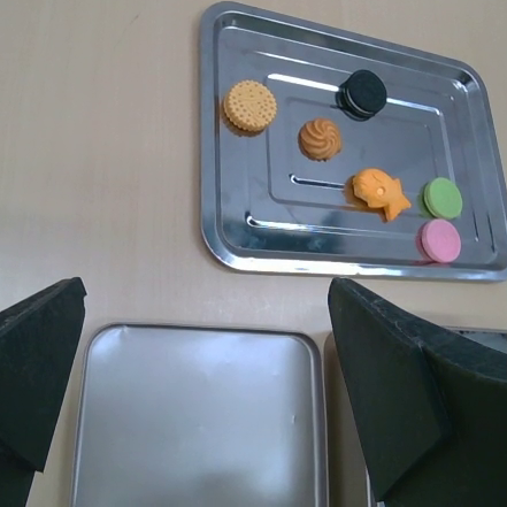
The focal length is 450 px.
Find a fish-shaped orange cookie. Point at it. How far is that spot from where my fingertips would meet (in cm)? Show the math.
Where the fingertips would meet: pixel (206, 286), depth ≈ 14.9 cm
Fish-shaped orange cookie: pixel (381, 192), depth ≈ 42.2 cm
Forward = object depth − fingertip depth = 42.2 − 14.9 = 27.3 cm
Right of the fingertips ≈ 15.4 cm
Down from the fingertips ≈ -5.8 cm
Total distance = √(forward² + right² + down²) = √(27.3² + 15.4² + (-5.8)²) = 31.9 cm
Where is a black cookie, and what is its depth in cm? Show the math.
Position in the image: (360, 92)
Edge pixels: (347, 79), (379, 110)
Size in the image = √((379 − 347)² + (110 − 79)²) = 45 px
Physical size ≈ 4.5 cm
Distance from the camera = focal length × physical size / size in the image = 450 × 4.5 / 45 = 45.0 cm
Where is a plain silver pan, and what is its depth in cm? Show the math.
Position in the image: (197, 415)
Edge pixels: (78, 415), (324, 415)
Size in the image = 324 − 78 = 246 px
Physical size ≈ 18.8 cm
Distance from the camera = focal length × physical size / size in the image = 450 × 18.8 / 246 = 34.4 cm
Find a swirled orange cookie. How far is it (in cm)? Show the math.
Position in the image: (321, 137)
Edge pixels: (298, 143), (340, 136)
Size in the image = √((340 − 298)² + (143 − 136)²) = 43 px
Physical size ≈ 4.1 cm
Distance from the camera = focal length × physical size / size in the image = 450 × 4.1 / 43 = 42.9 cm
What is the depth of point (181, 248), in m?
0.36
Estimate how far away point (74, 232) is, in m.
0.33
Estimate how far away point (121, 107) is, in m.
0.37
